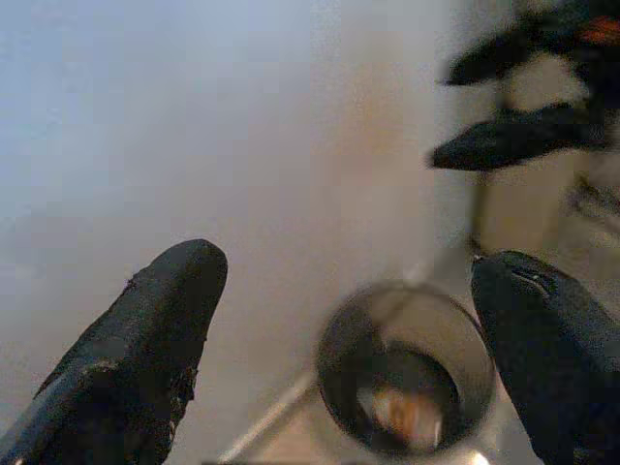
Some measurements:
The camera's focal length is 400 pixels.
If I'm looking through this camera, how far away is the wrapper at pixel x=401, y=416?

69.7 centimetres

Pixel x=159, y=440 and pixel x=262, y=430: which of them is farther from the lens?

pixel x=262, y=430

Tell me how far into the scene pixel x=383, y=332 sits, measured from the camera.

76.5 centimetres

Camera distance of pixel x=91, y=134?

23.5 centimetres

